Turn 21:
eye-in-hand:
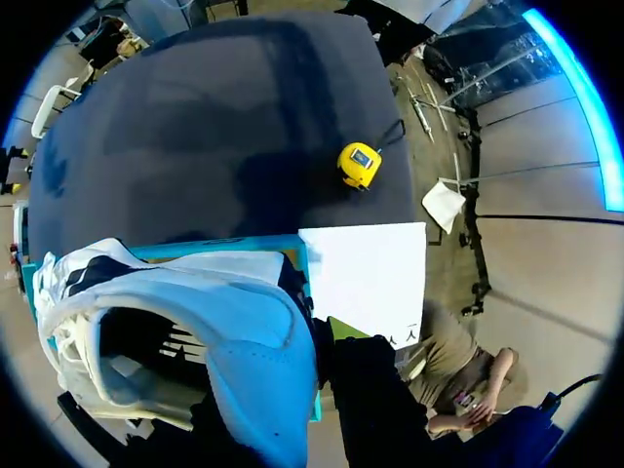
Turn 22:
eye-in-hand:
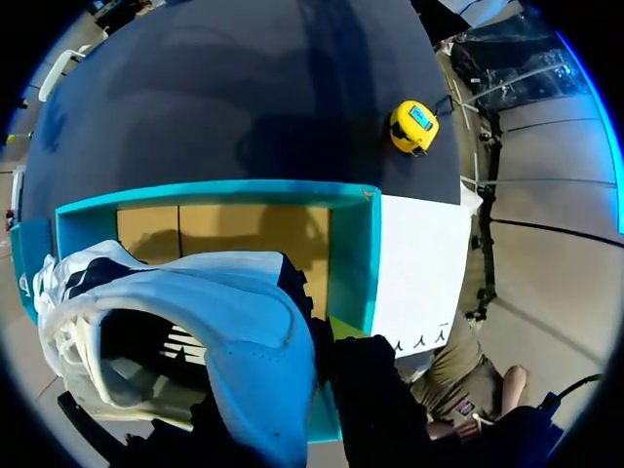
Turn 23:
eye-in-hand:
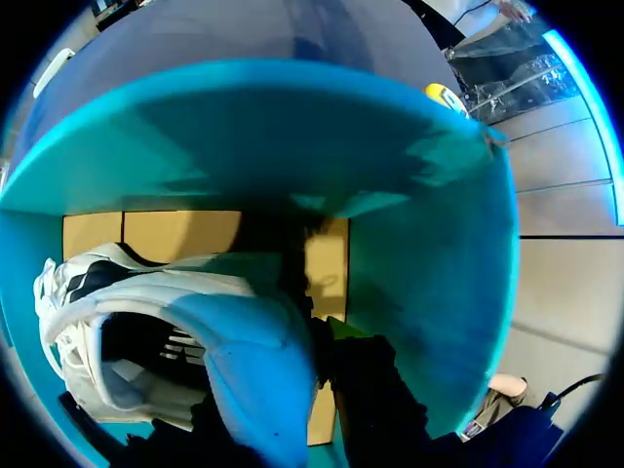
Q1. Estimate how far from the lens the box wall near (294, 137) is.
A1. Its depth is about 5.0cm.

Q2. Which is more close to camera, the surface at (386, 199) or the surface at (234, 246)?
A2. The nearer one is the surface at (386, 199).

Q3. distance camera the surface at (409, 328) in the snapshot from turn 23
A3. Its depth is about 8.3cm.

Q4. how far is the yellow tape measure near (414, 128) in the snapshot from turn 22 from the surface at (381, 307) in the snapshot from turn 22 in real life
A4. I'd say 26.5cm.

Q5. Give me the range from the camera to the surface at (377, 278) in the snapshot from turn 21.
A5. Maybe 37.5cm.

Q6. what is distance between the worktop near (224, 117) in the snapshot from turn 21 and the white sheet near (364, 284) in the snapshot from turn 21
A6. Somewhere around 41.9cm.

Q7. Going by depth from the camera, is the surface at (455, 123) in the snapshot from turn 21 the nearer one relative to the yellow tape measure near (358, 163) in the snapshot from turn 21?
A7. no

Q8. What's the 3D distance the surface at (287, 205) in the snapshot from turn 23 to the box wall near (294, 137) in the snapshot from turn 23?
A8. roughly 8.0cm

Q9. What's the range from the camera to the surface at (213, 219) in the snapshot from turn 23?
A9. Depth: 15.2cm.

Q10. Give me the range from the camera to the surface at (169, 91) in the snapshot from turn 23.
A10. Its depth is about 2.7cm.

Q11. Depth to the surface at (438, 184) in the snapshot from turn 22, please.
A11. About 28.0cm.

